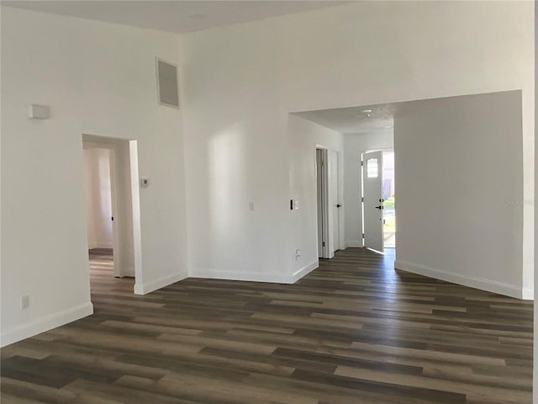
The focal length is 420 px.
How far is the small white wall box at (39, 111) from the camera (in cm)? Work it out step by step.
Endpoints: (28, 111), (50, 111)
Physical size ~ 22.5 cm
Apparent size = 50 - 28 = 22 px
Distance from the camera = focal length * physical size / apparent size = 420 * 22.5 / 22 = 429.5 cm
